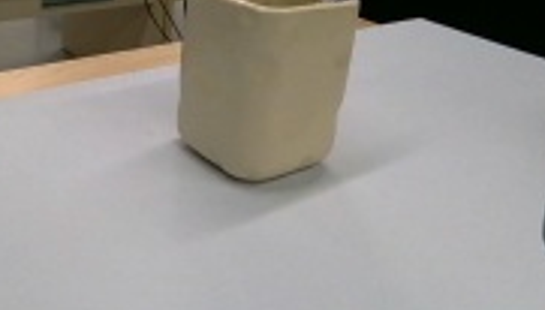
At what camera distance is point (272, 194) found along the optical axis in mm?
384

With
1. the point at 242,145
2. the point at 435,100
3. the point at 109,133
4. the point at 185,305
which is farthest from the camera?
the point at 435,100

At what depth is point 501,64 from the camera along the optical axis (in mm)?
665

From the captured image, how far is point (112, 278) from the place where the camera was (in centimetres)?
29.6

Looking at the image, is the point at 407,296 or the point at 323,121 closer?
the point at 407,296

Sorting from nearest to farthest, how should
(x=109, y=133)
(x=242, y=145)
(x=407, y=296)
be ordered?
(x=407, y=296) < (x=242, y=145) < (x=109, y=133)

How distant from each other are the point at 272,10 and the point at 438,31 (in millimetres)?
450

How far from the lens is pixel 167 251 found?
1.052 ft

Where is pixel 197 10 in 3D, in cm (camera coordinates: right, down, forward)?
(-4.3, -8.2, 36.5)

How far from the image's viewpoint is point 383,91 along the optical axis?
558mm

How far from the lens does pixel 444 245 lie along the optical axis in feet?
1.20

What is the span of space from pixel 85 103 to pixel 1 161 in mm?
98

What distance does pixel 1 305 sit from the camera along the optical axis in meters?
0.27

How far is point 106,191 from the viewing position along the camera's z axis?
358mm

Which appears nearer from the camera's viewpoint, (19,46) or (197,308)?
(197,308)

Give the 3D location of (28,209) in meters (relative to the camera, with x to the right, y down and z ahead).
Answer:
(-0.127, 0.029, 0.331)

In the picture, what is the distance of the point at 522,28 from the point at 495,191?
815 millimetres

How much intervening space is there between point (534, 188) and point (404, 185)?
8.3 centimetres

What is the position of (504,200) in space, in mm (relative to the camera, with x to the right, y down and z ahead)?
(135, 25, 419)

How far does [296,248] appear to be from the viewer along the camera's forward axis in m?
0.34

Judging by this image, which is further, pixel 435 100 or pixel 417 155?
pixel 435 100

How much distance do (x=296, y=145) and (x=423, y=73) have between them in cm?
26.1

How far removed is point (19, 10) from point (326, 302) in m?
1.42
